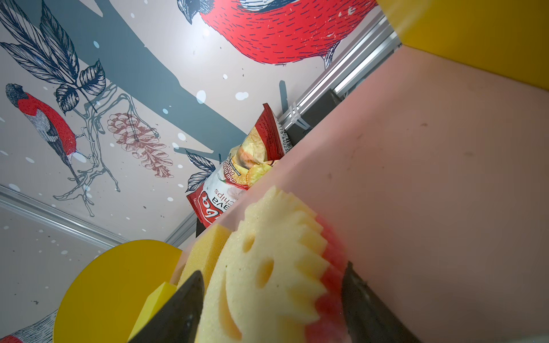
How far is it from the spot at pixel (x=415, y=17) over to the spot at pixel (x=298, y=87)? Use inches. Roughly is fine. Estimated: 8 in.
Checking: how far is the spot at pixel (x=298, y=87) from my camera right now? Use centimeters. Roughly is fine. 32 cm, roughly.
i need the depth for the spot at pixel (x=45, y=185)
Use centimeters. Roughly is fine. 54 cm, roughly.
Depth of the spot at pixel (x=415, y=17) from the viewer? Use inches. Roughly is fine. Estimated at 5 in.
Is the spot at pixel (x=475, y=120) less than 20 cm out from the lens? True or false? true
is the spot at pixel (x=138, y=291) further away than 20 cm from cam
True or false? true
